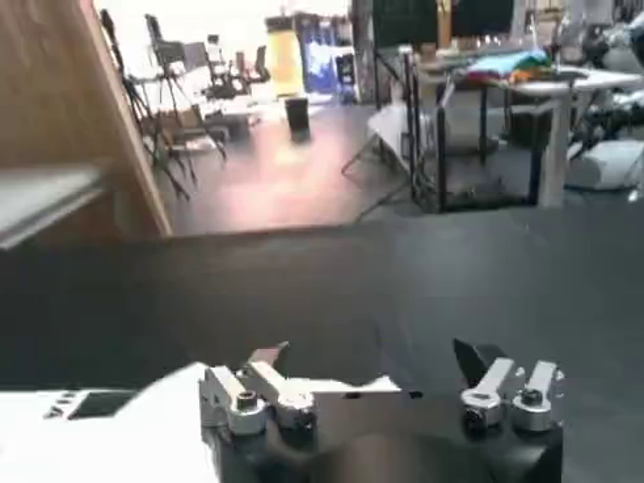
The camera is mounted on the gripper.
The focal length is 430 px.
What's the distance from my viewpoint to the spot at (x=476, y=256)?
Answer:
471 mm
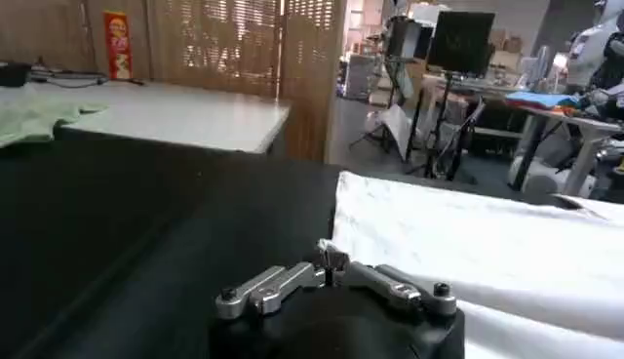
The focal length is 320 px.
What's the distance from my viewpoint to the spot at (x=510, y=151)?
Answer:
3899 mm
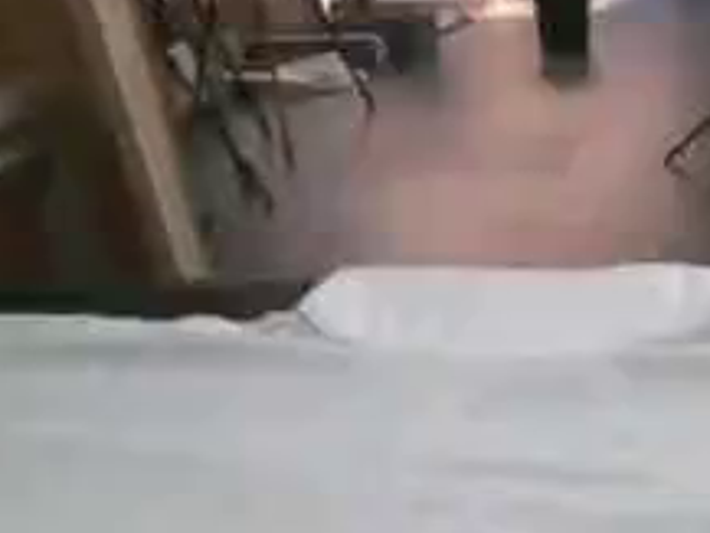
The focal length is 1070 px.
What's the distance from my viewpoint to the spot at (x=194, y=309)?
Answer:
554 mm
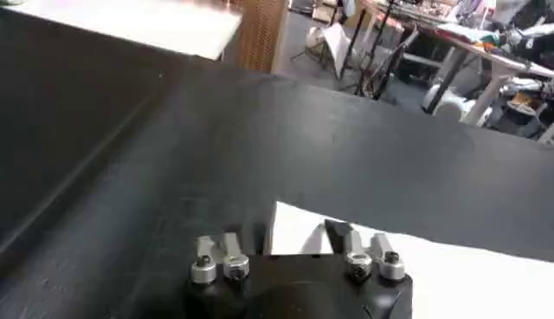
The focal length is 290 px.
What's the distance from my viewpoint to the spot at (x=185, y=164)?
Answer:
291 mm
